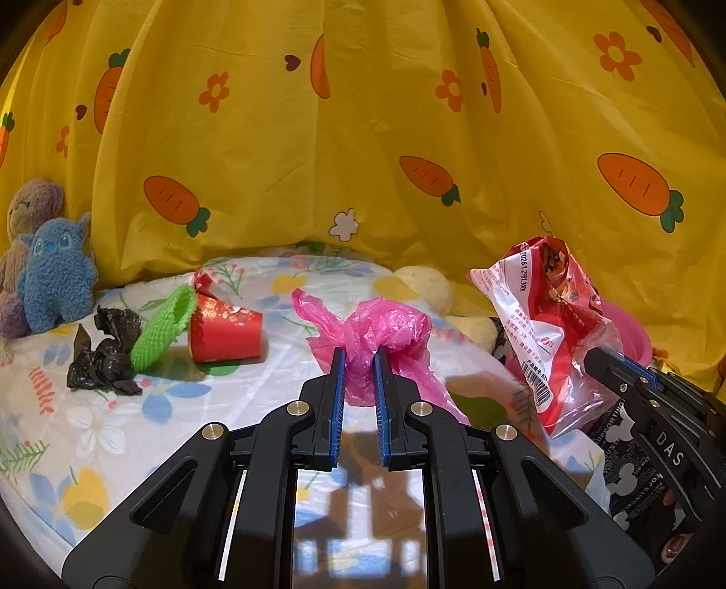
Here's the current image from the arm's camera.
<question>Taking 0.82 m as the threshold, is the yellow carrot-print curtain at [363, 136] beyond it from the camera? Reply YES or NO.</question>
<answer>NO</answer>
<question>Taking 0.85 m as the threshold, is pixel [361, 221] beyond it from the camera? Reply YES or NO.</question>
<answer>NO</answer>
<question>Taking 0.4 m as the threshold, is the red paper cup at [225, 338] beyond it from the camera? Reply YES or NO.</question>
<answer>NO</answer>
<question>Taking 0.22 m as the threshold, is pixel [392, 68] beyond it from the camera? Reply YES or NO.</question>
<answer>YES</answer>
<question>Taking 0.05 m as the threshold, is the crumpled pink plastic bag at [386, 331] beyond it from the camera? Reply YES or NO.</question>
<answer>YES</answer>
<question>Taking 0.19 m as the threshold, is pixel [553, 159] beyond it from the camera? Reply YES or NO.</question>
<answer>YES</answer>
